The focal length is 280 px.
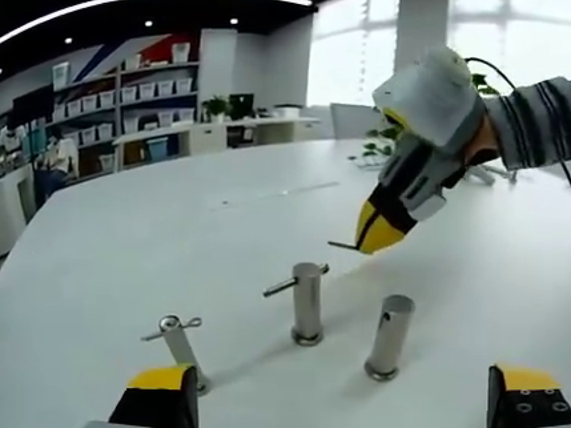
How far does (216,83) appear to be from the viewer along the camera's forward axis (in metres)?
4.91

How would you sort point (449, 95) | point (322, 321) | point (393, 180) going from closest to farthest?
1. point (449, 95)
2. point (322, 321)
3. point (393, 180)

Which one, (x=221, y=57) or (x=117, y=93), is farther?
(x=221, y=57)

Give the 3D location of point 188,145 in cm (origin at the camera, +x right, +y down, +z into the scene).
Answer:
(-103.0, -72.6, 278.0)

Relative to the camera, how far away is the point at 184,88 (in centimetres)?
454.9

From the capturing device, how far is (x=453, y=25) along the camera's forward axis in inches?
78.02

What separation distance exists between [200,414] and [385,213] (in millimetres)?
223

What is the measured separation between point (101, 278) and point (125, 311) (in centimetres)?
8.8

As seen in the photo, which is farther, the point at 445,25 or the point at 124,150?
the point at 124,150

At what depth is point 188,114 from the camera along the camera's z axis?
4.64 m

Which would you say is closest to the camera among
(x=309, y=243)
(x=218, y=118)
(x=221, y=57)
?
(x=309, y=243)

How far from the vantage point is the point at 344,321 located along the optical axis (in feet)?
0.74

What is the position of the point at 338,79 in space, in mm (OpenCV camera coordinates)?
(681, -1953, 3664)

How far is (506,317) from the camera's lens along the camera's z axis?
0.20 m

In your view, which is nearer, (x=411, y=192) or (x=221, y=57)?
(x=411, y=192)

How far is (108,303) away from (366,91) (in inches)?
143.92

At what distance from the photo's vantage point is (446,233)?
0.38 m

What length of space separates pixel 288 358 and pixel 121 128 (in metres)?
5.25

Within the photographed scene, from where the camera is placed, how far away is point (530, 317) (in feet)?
0.63

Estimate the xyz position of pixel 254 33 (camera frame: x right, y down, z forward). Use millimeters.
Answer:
(-798, -3759, 5003)

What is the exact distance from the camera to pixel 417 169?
24.0 centimetres

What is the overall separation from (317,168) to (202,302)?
1.881 ft

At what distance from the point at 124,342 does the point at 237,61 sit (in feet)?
19.17
